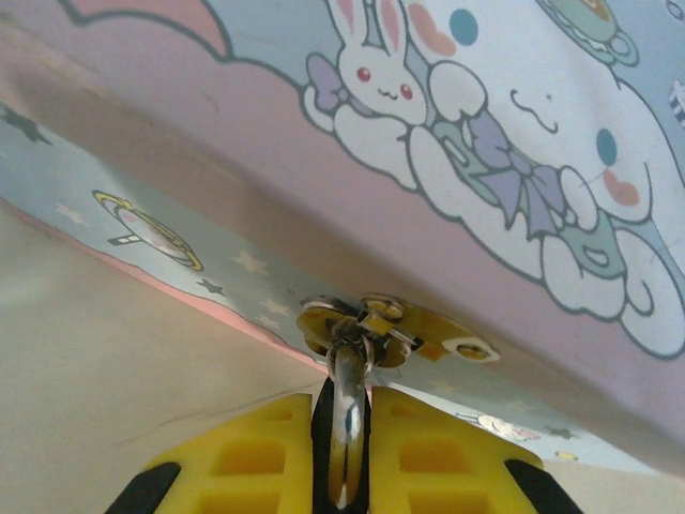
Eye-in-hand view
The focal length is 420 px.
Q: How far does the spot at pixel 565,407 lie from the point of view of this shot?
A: About 6.6 centimeters.
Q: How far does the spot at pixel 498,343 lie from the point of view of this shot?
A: About 5.6 centimeters.
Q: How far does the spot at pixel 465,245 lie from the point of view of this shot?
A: About 5.2 centimeters.
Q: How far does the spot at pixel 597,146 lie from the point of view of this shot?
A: About 6.8 centimeters.
